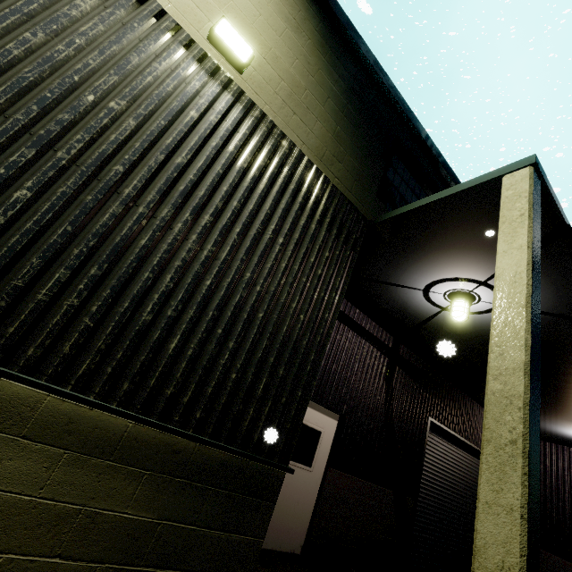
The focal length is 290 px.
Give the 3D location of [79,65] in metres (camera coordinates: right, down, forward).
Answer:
(-1.73, -1.84, 2.38)

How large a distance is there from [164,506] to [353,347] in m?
5.07

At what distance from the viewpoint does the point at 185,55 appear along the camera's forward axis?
297 centimetres

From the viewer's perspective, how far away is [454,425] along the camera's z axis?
344 inches

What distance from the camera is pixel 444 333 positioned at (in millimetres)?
6375

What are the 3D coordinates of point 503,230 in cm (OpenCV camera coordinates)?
(200, -51, 263)

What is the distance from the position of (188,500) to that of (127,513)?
457 mm

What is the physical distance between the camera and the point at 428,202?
11.7 feet

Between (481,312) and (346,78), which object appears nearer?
(346,78)

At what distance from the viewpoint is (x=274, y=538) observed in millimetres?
5004

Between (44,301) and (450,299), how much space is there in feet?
18.0

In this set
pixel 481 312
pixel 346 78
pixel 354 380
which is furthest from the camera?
pixel 354 380

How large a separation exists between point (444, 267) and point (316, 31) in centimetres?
408

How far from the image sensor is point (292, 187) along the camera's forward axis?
3.58 m

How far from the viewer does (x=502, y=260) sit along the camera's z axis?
248cm

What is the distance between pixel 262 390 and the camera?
294 cm

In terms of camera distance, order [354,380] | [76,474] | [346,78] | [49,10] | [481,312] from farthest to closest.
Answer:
[354,380]
[481,312]
[346,78]
[49,10]
[76,474]

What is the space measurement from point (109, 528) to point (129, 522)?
13 cm

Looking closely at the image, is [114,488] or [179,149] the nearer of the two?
[114,488]

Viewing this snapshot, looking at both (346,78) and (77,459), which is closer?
(77,459)

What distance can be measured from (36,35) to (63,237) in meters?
1.62

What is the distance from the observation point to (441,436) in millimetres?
8789

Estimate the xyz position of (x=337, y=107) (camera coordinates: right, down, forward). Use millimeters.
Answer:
(778, -2698, 4328)
